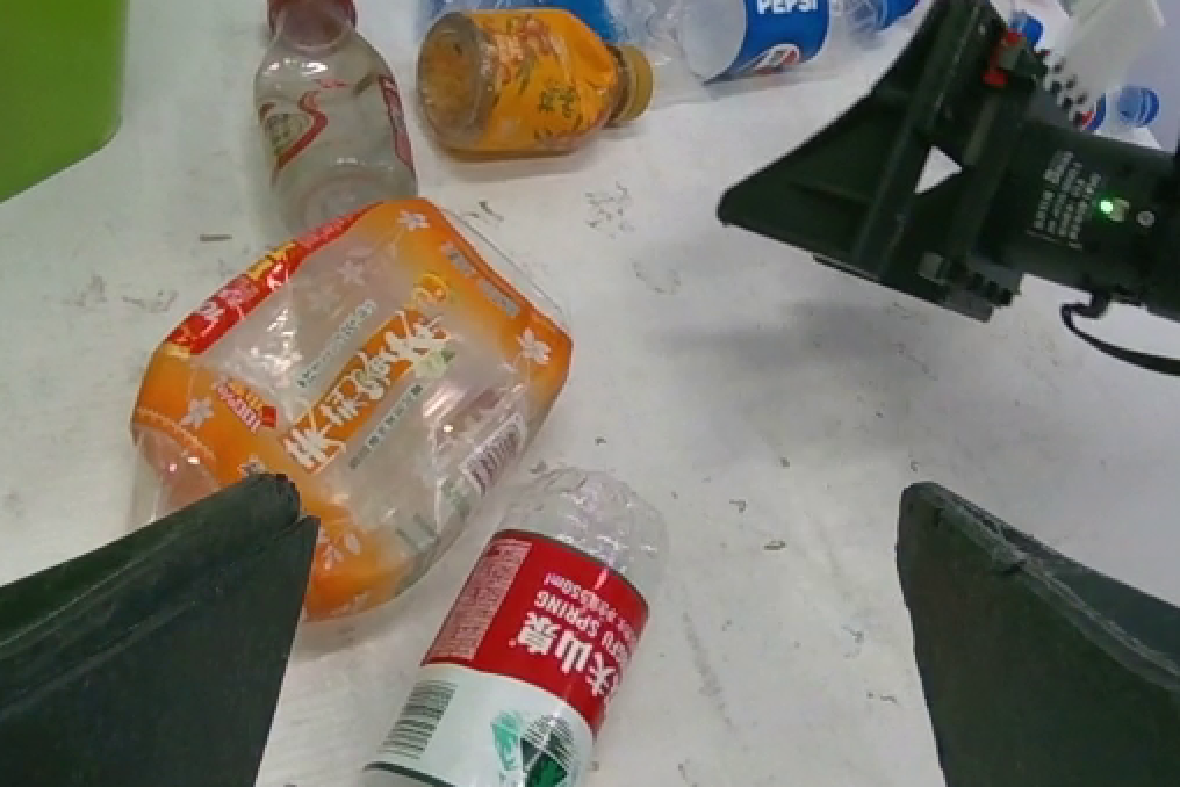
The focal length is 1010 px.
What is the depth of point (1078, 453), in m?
0.566
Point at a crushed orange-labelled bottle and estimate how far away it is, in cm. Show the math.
Location: (358, 377)
Edge pixels: (215, 297), (476, 502)
Apparent size = √((476 − 215)² + (502 − 297)²) = 332 px
Real size ≈ 11.7 cm
Distance from the camera = focal length × real size / apparent size = 1010 × 11.7 / 332 = 35.6 cm
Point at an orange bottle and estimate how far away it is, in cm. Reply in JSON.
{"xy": [523, 82], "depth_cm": 46.3}
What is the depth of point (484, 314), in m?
0.374
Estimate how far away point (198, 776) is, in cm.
11.3
